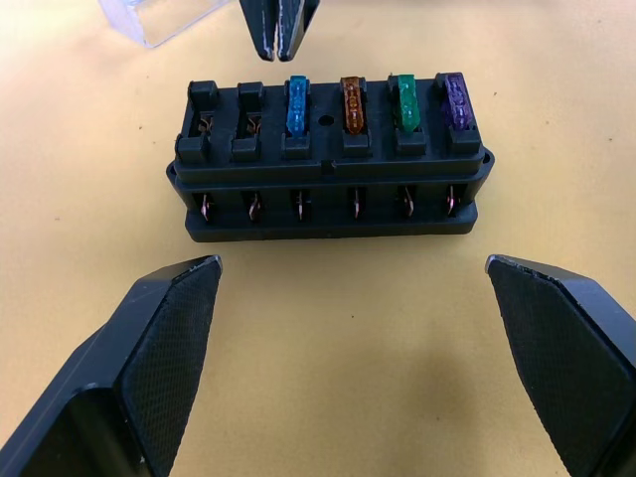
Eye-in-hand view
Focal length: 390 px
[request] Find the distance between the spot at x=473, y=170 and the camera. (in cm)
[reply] Approximately 11.3 cm
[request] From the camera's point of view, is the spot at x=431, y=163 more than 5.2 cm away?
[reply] Yes
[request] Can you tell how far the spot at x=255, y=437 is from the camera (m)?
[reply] Approximately 0.100 m
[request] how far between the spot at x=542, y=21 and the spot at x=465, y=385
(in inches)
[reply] Approximately 6.9 in
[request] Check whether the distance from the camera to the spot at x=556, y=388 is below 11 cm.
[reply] Yes
